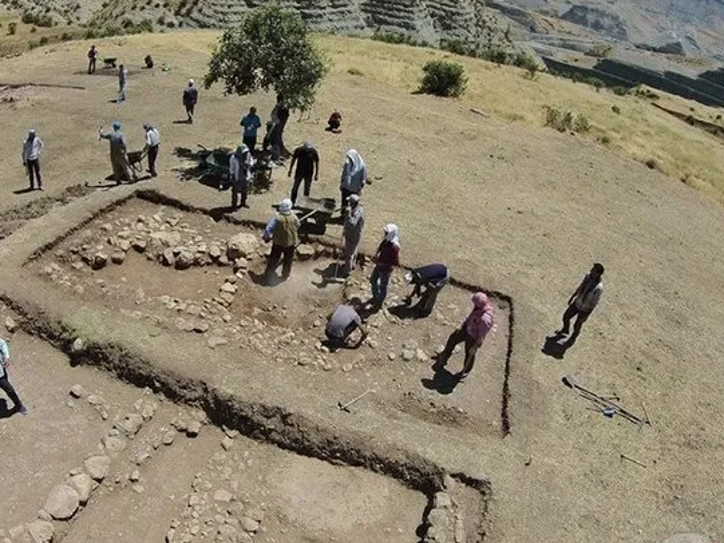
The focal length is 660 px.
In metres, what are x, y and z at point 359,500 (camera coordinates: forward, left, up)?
(10.24, 0.04, -3.57)

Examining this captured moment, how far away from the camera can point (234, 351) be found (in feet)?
40.1

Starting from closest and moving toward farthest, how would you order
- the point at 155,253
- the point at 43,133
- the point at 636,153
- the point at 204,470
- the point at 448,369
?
the point at 204,470, the point at 448,369, the point at 155,253, the point at 43,133, the point at 636,153

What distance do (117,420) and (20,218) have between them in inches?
292

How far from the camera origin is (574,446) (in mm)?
11126

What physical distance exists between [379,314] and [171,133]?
1215 cm

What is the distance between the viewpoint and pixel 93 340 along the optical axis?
11.9 meters

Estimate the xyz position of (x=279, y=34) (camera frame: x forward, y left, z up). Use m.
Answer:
(18.75, 2.39, 6.84)

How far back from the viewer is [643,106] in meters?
51.3

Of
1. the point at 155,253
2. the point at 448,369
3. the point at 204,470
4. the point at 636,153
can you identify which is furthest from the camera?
the point at 636,153

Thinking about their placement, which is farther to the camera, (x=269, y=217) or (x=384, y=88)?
(x=384, y=88)

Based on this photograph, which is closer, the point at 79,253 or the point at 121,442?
the point at 121,442

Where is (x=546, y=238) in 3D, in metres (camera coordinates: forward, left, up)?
(18.28, -5.13, 0.91)

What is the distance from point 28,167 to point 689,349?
16.9m

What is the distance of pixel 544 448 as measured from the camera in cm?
1096

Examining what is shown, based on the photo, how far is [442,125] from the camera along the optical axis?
2635cm

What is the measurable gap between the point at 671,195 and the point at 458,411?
1696cm

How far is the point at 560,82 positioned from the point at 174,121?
3339 centimetres

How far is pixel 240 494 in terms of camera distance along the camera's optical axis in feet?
33.5

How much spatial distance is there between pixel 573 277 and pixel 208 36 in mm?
34237

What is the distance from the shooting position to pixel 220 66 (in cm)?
1894

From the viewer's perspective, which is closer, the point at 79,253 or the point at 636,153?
the point at 79,253

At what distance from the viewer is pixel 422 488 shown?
10.4 metres
